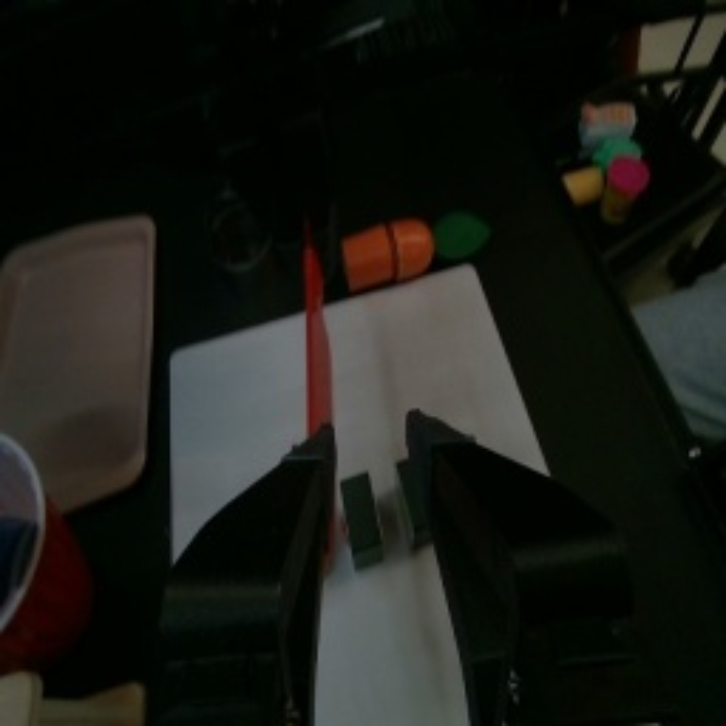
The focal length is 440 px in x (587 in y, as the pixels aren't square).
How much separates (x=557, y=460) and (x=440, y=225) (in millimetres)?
159

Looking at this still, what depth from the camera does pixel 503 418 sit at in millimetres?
281

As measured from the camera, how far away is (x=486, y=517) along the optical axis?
0.082 metres

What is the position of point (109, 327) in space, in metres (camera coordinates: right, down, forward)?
(-0.196, -0.021, 0.333)

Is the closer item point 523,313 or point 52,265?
point 523,313

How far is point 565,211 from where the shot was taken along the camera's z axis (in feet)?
1.115

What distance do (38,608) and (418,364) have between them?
0.235 metres

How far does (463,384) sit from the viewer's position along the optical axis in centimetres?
29.2

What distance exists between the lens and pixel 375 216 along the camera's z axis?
35.3 cm

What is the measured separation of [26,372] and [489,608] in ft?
1.184

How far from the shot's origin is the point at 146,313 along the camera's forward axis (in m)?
0.330

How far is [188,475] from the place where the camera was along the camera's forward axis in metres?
0.285

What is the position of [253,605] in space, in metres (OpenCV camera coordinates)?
(-0.018, 0.029, 0.069)

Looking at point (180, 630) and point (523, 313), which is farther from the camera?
point (523, 313)

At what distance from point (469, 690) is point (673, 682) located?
19.3 centimetres

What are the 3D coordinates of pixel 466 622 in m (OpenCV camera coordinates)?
(0.024, 0.046, 0.104)

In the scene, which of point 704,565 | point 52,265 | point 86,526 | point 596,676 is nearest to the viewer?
point 596,676

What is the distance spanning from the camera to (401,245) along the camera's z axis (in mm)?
314

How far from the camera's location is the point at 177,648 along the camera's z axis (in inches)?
2.71

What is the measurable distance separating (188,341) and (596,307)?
0.968 feet

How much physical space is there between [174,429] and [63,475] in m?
0.076

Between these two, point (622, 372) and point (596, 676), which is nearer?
point (596, 676)

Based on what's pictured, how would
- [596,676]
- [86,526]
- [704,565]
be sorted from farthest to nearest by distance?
[86,526] → [704,565] → [596,676]
